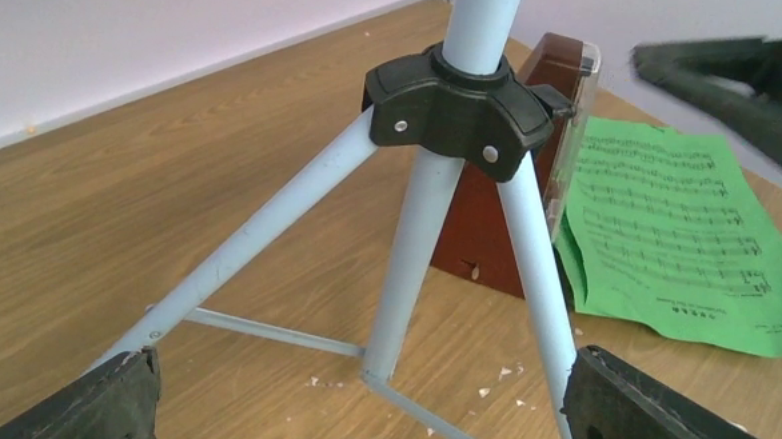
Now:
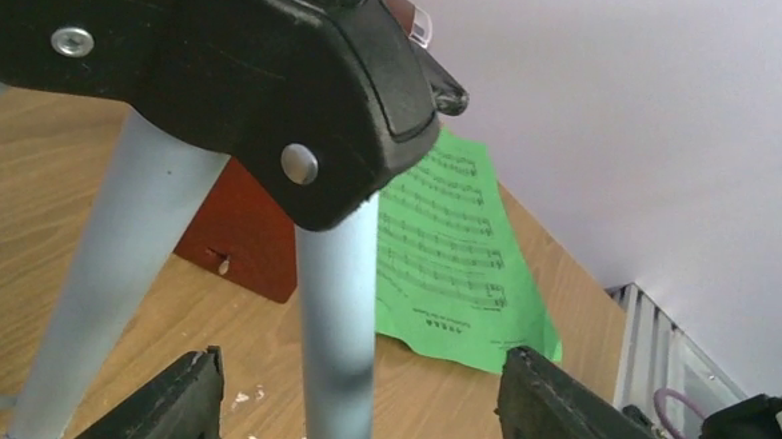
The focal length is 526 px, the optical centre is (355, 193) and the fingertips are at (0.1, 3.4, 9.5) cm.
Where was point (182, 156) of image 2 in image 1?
[443, 164]
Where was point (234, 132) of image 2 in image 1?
[462, 147]
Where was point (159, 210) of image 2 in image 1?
[435, 192]
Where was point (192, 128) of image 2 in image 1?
[446, 149]
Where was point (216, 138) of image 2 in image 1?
[456, 151]
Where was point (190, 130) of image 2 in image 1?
[445, 150]
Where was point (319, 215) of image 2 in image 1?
[504, 173]
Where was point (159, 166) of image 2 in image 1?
[433, 170]
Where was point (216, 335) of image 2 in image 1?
[478, 325]
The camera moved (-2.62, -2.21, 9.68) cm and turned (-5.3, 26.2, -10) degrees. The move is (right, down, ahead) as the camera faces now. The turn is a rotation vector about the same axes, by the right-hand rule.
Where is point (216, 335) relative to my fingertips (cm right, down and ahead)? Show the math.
Same point in image 1: (478, 325)
Lens distortion: small
With the camera's turn undone = (478, 325) rotated by (5.3, -26.2, 10) degrees = (214, 272)
Shift in y = 272 - 335 = -63 px
Pixels from centre = 272 - 193 = 79 px
Depth = (focal length · move down - pixels from centre · move ahead) / shift = (526 · (-2.21) - 79 · 9.68) / (-63) = (-1162.46 - 764.72) / (-63) = -1927.18 / (-63) = 30.6 cm
Right of the camera = (x - centre x) · depth / focal length = (216 - 355) · 30.6 / 526 = -8.1 cm
Down from the camera = (y - centre y) · depth / focal length = (335 - 193) · 30.6 / 526 = 8.3 cm
Offset = (right, down, depth) - fingertips = (-8.1, 8.3, 30.6) - (0.1, 3.4, 9.5) = (-8.2, 4.9, 21.1) cm
Would the fingertips close on that exact spot? no
